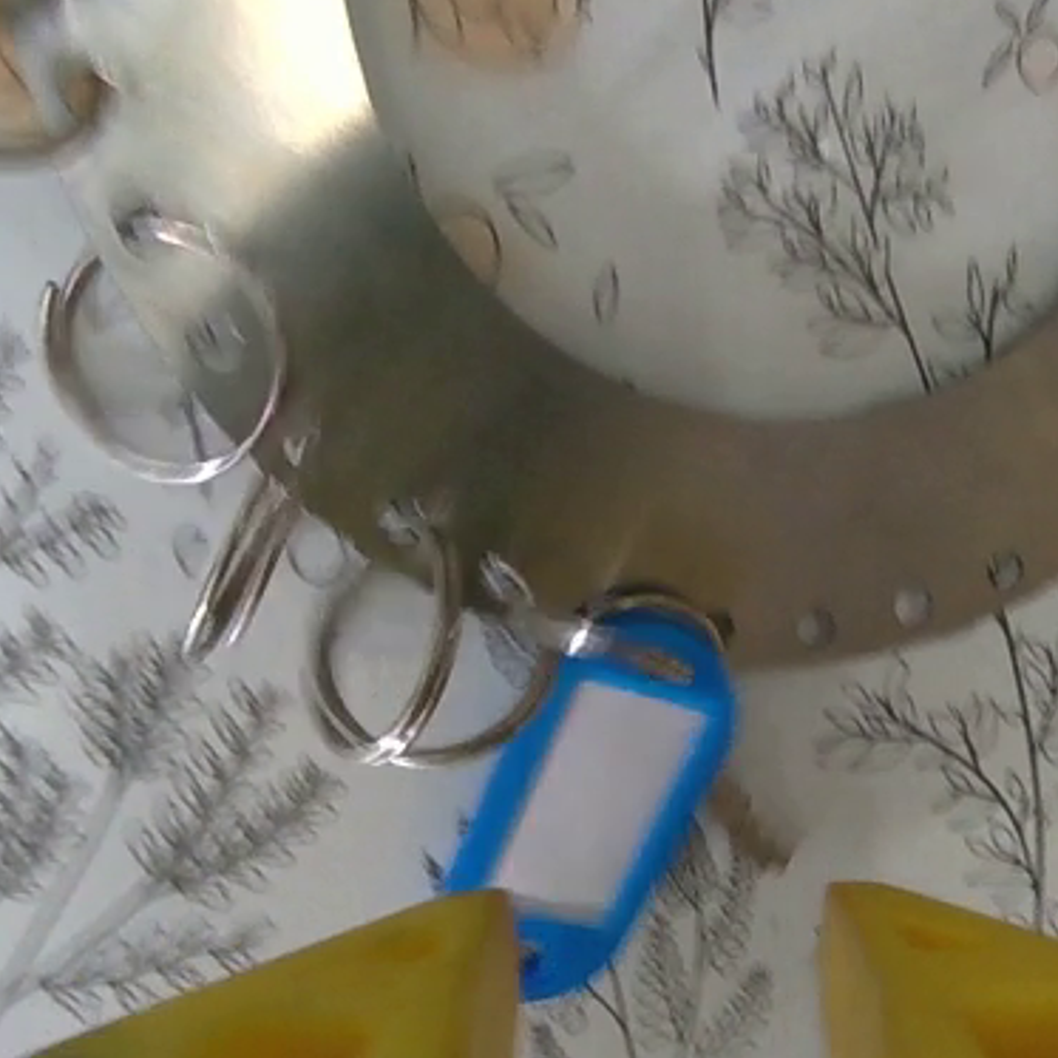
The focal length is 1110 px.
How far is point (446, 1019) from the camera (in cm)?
6.8
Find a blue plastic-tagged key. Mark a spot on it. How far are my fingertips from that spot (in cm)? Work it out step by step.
Where the fingertips would meet: at (671, 937), depth ≈ 9.3 cm
Blue plastic-tagged key: at (588, 804), depth ≈ 11.0 cm
Forward = object depth − fingertip depth = 11.0 − 9.3 = 1.7 cm
Right of the fingertips ≈ -0.8 cm
Down from the fingertips ≈ -0.7 cm
Distance = √(forward² + right² + down²) = √(1.7² + (-0.8)² + (-0.7)²) = 2.0 cm
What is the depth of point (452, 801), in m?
0.118
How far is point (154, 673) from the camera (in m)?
0.108
